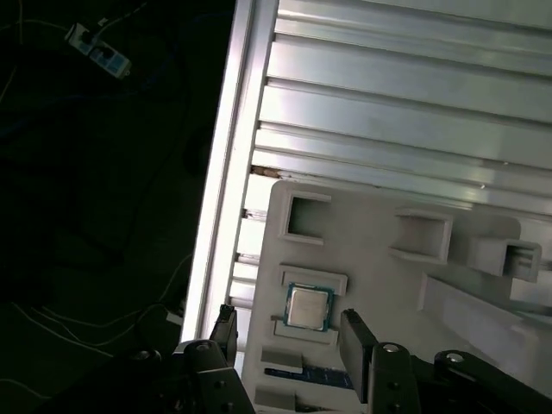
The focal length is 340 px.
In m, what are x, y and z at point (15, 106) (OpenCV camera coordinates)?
(-0.899, -0.372, 1.172)

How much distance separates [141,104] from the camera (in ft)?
3.812

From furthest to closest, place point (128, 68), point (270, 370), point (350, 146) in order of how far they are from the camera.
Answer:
point (128, 68)
point (350, 146)
point (270, 370)

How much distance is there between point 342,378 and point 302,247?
0.378 ft

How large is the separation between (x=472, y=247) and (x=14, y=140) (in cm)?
141.4

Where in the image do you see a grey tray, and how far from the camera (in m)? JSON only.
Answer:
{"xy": [371, 276], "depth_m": 0.295}

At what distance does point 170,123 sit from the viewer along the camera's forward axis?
1161 mm

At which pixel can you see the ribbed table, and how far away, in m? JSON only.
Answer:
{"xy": [388, 113], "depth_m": 0.300}

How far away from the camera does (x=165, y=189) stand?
1165mm

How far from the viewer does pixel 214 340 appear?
0.121m

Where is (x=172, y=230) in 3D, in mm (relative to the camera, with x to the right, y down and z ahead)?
(-349, 58, 1167)

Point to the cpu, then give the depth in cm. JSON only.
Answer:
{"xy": [308, 307], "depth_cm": 28.4}

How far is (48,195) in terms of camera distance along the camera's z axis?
117.4cm

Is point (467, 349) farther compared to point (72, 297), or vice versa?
point (72, 297)

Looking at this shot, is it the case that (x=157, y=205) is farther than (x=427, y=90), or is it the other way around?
(x=157, y=205)

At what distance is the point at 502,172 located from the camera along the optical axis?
0.297 m

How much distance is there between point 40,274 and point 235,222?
1.199 metres

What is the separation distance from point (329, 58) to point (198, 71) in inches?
38.25

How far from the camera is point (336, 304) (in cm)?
29.7

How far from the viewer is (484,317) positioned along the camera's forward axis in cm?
19.7
